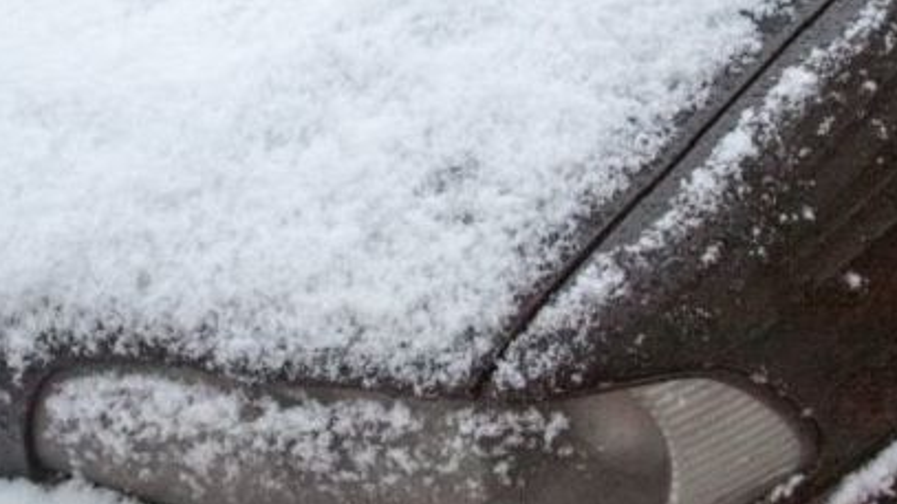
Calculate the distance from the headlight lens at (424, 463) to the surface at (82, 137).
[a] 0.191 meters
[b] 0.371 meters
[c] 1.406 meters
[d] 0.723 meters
[b]

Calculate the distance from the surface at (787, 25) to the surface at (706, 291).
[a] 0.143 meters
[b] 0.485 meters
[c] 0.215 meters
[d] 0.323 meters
[c]

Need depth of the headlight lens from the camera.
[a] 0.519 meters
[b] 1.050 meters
[b]

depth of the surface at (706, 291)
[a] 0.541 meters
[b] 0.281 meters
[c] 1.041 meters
[c]

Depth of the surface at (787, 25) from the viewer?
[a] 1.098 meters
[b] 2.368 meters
[a]

